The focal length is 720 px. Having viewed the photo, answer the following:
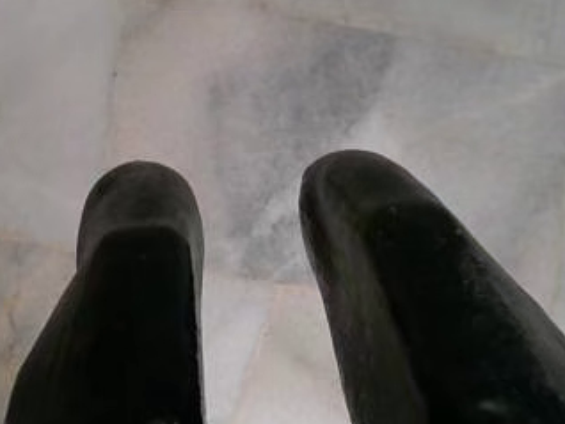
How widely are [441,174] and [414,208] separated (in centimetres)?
63.3

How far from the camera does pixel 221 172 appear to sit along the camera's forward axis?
662 millimetres

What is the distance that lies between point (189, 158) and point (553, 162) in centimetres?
34.5

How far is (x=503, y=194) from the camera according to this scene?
0.71m

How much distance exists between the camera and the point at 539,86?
0.72 metres

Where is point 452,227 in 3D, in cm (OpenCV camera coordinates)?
(1.7, 0.1, 7.6)

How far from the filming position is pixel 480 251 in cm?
7.4

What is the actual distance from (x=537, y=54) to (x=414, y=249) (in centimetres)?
70.2

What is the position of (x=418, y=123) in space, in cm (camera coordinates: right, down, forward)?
(12.6, -8.5, 69.4)

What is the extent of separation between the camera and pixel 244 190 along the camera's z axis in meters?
0.66

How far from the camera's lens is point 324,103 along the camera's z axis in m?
0.68

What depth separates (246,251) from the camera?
2.175 ft

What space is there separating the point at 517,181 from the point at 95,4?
0.43m

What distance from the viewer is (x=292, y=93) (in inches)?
26.57

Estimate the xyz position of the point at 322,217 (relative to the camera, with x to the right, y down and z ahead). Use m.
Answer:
(0.005, 0.001, 0.093)

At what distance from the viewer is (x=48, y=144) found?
636 mm

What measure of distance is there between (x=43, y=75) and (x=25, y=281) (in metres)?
0.19

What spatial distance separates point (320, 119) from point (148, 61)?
17.1 cm
